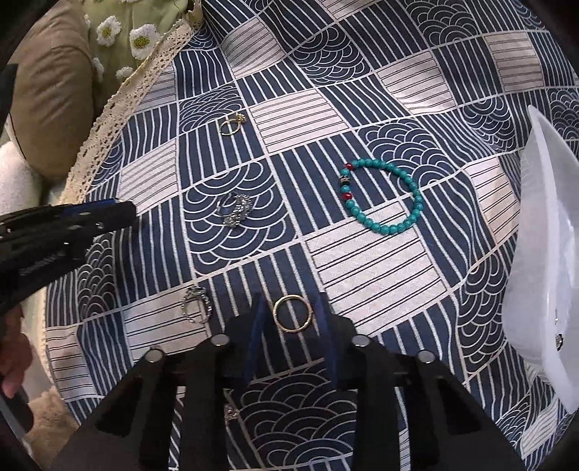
- Going by depth from the camera, is the spot at pixel x=189, y=61 the nearer one relative to the spot at pixel x=383, y=204?
- no
- What's the straight distance from the stone @ x=232, y=124 over to the spot at pixel x=383, y=204? I need it in cm. Tell me briefly.
- Straight-line distance, the stone @ x=232, y=124 to the spot at pixel x=383, y=204: 14.9 cm.
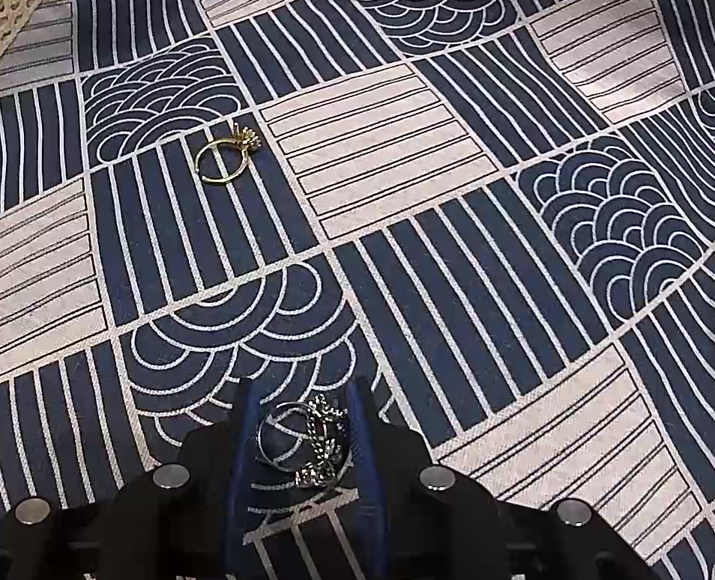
- Going by depth from the camera, is the spot at pixel x=391, y=442 the nearer one relative to the spot at pixel x=454, y=394?
- yes
- What's the straight distance from the spot at pixel x=454, y=394 over to the spot at pixel x=545, y=185? I need it in cm. Tell me briefly.
- Straight-line distance, the spot at pixel x=454, y=394 to the spot at pixel x=545, y=185: 9.0 cm.
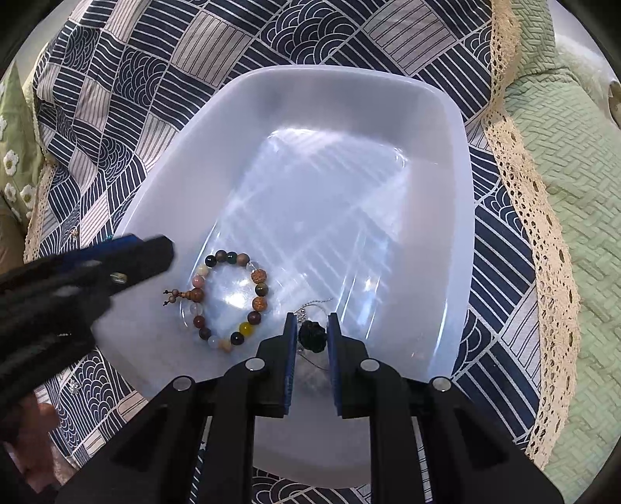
- Going by depth from the camera, is the spot at pixel x=295, y=277 the nearer one relative to the spot at pixel x=426, y=350?
- no
- What's the straight distance from the black flower pendant @ x=311, y=335 over to the translucent white plastic bin @ x=155, y=201? I need it in cm. Tell me briefly.
- Straight-line distance, the black flower pendant @ x=311, y=335 to the translucent white plastic bin @ x=155, y=201: 14.3 cm.
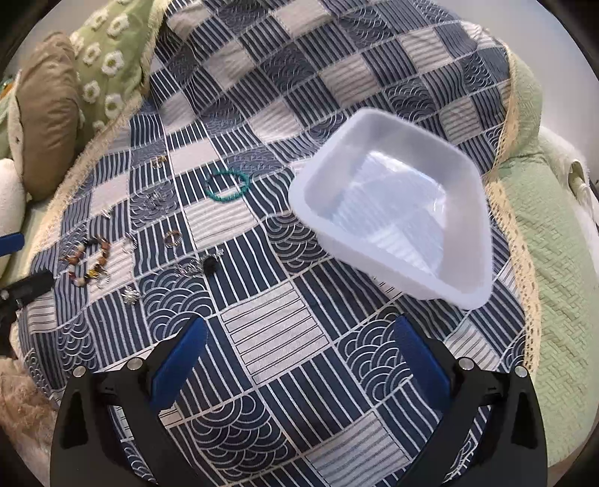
- Going by depth from the camera, is the spot at pixel x=235, y=296 the nearer one relative to the spot at pixel x=353, y=193?
- yes
- What's the straight distance from the empty white plastic tray @ x=393, y=228 over to the spot at pixel x=275, y=296? I need it in cm. Tell me briefly.
- Straight-line distance, the empty white plastic tray @ x=393, y=228 to the spot at pixel x=275, y=296: 16.4 cm.
